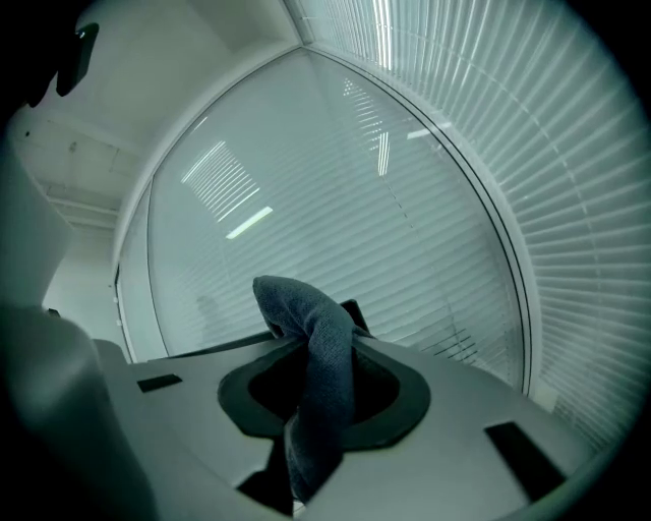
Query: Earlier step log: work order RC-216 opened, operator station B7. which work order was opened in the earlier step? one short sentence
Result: The work order opened was RC-216.
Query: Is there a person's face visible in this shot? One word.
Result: No
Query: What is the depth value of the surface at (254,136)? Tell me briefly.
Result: It's about 39.7 centimetres away.
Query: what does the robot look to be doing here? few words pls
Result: Handling a cloth near a window
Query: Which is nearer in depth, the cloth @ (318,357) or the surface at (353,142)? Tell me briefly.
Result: Going with the cloth @ (318,357).
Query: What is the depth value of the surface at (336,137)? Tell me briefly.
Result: It's about 32.2 centimetres away.
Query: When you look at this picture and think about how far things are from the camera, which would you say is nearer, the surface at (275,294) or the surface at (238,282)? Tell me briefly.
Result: The surface at (275,294) is closer to the camera.
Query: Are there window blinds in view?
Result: Yes, there are slatted blinds in view.
